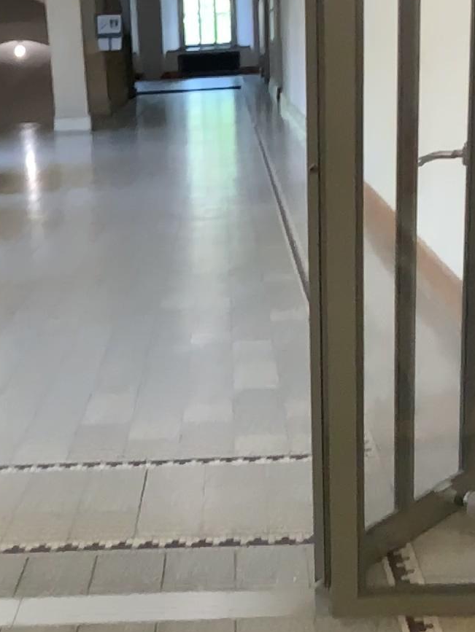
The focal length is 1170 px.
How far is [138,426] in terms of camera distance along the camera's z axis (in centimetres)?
439

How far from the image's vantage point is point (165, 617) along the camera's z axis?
2921mm

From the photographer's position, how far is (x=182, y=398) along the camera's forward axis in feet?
15.2

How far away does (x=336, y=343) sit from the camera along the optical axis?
2759mm

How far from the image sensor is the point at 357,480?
9.51 feet

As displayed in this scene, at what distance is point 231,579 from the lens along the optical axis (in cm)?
313
